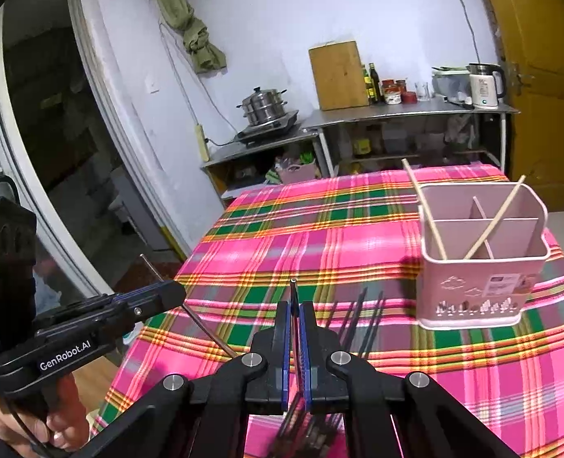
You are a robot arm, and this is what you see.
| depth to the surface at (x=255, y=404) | 2.4in |
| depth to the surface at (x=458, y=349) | 8.2in |
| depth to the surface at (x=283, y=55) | 54.6in |
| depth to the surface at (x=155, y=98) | 44.9in |
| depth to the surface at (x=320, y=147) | 49.5in |
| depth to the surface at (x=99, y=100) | 39.3in |
